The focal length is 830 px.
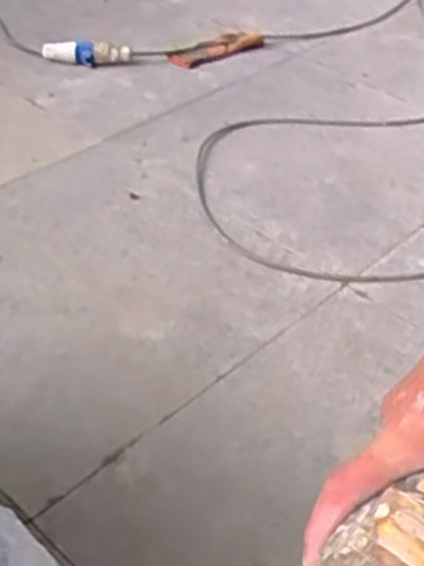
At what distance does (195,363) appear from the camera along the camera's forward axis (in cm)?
115.7

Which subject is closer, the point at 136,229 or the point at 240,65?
the point at 136,229

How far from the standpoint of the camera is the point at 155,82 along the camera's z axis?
1.734 meters

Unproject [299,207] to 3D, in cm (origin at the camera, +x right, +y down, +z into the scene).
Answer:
(15.2, -13.1, 142.1)

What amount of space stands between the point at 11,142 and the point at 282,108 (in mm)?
539

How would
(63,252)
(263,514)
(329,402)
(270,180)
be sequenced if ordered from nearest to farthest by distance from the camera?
(263,514) → (329,402) → (63,252) → (270,180)

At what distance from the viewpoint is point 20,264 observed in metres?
1.296

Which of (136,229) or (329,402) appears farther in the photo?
(136,229)

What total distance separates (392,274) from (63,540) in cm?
64.3

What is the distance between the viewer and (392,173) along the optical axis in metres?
1.514

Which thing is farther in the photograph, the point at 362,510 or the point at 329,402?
the point at 329,402

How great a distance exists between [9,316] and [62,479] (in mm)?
298

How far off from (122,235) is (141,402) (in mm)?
350

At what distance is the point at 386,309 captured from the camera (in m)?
1.244

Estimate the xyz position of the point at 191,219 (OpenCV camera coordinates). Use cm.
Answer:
(-3.4, -10.5, 137.7)

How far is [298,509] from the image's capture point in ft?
3.228

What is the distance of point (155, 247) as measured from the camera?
133.1 centimetres

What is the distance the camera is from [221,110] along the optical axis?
1.649m

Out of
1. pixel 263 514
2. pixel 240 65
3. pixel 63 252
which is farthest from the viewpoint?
pixel 240 65

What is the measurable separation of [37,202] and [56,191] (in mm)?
43

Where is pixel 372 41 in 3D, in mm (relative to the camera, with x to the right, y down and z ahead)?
(378, -568, 1897)

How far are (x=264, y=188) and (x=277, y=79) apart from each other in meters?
0.388

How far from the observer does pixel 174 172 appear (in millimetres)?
1486
